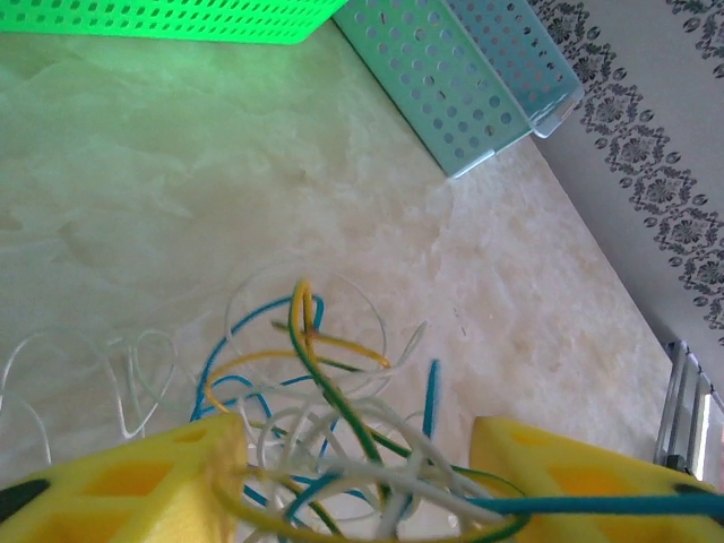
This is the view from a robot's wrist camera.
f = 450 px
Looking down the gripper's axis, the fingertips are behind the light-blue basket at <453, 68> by thirty centimetres.
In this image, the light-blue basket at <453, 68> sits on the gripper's right.
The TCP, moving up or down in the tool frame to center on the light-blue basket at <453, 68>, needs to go seven centimetres up.
